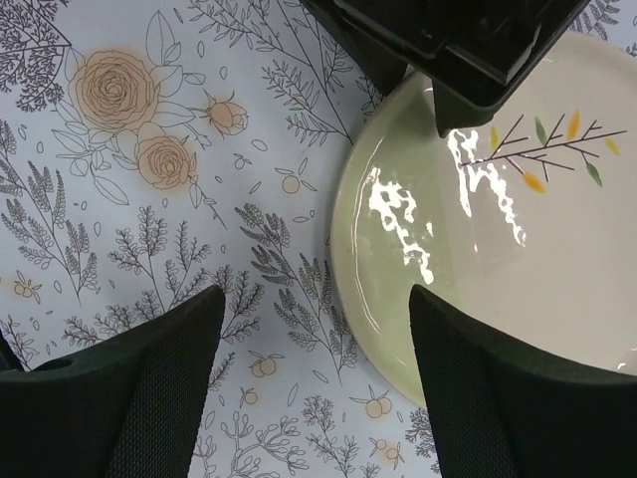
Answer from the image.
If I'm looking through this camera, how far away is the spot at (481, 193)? Somewhere near 20.7 centimeters.
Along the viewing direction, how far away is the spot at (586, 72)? It's about 20.6 centimeters away.
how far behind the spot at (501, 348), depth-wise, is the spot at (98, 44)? Something like 10.3 centimeters.
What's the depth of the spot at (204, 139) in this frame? Depth: 19.8 centimeters.
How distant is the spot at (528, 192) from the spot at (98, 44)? Around 23.1 centimeters, point to point.
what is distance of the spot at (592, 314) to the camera Somewhere near 22.1 centimeters.
